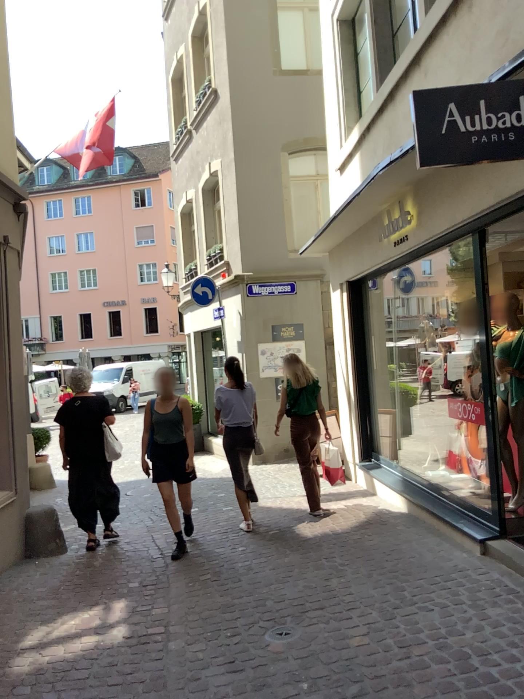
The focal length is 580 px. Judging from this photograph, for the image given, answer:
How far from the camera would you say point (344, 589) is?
145 inches

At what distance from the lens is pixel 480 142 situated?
272 cm

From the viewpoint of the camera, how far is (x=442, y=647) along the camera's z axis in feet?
9.23

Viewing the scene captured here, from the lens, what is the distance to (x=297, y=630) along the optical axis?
3184 mm

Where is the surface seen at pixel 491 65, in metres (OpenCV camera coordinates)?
(1.34, -1.65, 3.40)

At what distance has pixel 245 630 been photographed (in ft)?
10.7

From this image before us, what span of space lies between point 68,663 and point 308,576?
1.68 m

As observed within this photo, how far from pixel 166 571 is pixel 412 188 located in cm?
356

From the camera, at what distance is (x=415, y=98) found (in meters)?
2.83

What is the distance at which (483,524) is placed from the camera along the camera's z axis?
4.28 meters

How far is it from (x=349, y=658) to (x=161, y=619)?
128 centimetres

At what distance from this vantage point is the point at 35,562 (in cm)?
495

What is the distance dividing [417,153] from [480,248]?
1.51m

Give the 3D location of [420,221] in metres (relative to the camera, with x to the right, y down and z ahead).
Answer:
(1.25, -1.01, 4.63)

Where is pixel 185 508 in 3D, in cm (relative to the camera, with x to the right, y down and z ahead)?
(-65, 135, 488)

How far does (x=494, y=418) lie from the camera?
402 centimetres
